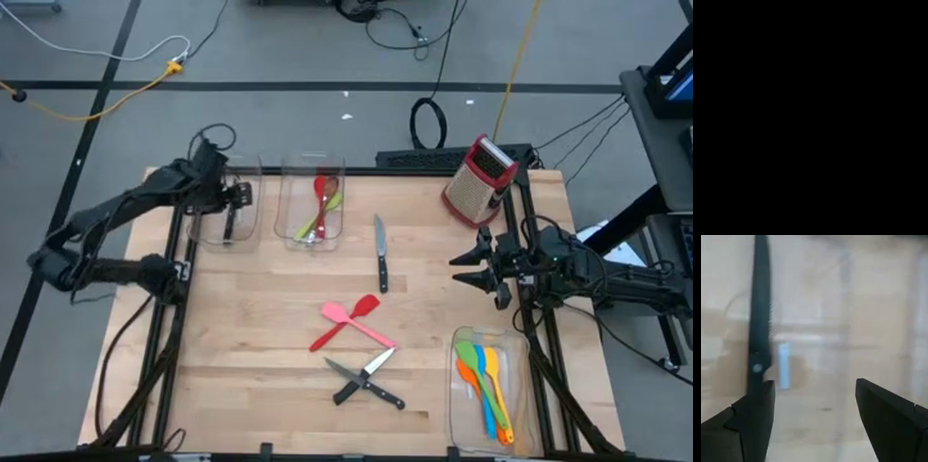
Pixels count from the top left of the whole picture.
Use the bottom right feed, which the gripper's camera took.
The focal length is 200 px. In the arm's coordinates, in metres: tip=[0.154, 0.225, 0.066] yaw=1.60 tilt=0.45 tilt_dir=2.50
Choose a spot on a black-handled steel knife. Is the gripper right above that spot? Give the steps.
Black-handled steel knife: at (759, 310)
Where the gripper would land: (783, 372)
Offset right in the image ≈ -0.021 m
Offset up in the image ≈ 0.052 m
Image right, in the arm's axes = (cos(yaw), sin(yaw)) = (cos(1.60), sin(1.60)) = (-0.029, 1.000)
Image up, in the arm's axes = (-sin(yaw), cos(yaw)) = (-1.000, -0.029)
Move = offset right × image right + offset up × image up = -0.021 × (-0.029, 1.000) + 0.052 × (-1.000, -0.029) = (-0.051, -0.023) m
New position = tip + move = (0.154, 0.225) + (-0.051, -0.023) = (0.103, 0.202) m
Length of the move = √((-0.051)² + (-0.023)²) = 0.056 m
Lined up (within 0.02 m)? 0.056 ≥ 0.02, so no
